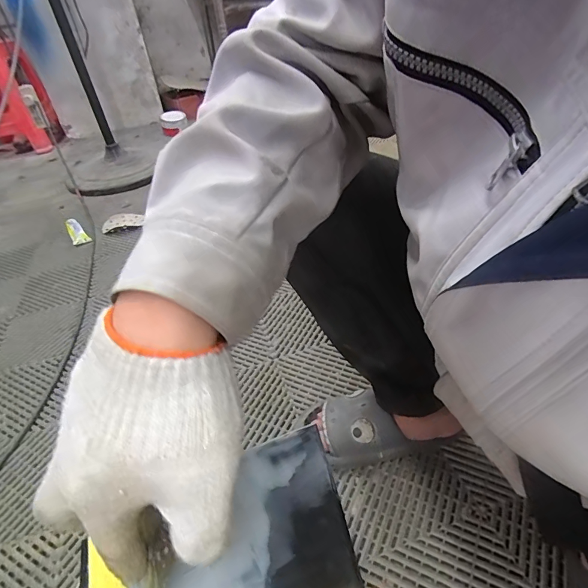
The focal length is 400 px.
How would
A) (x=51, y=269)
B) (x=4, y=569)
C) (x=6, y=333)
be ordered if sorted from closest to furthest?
(x=4, y=569) → (x=6, y=333) → (x=51, y=269)

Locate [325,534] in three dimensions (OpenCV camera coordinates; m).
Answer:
(0.020, 0.157, 0.257)

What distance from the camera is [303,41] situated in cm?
24.1

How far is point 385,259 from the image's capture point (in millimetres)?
467

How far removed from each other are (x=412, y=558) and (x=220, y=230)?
1.758ft

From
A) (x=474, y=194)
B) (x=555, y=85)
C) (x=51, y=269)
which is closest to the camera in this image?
(x=555, y=85)

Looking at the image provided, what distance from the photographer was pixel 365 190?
410 mm

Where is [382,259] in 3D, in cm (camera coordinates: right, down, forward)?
(10.4, -4.1, 46.6)

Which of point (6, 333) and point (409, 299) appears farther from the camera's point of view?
point (6, 333)

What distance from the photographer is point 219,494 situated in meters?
0.175

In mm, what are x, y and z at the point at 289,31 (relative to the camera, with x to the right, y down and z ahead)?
(-3, -156, 238)

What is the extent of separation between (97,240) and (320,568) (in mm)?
1186

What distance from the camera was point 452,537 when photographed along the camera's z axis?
0.531 meters

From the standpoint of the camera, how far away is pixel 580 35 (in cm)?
15.0

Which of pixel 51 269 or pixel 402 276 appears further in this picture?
pixel 51 269

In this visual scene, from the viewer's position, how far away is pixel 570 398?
157 millimetres

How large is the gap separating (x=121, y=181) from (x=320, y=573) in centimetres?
148.6

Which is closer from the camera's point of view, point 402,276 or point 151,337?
point 151,337

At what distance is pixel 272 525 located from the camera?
256 millimetres

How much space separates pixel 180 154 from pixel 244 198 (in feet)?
0.176

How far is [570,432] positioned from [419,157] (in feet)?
0.536

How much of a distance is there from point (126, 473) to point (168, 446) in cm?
2.5

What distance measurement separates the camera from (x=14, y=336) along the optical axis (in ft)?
2.981
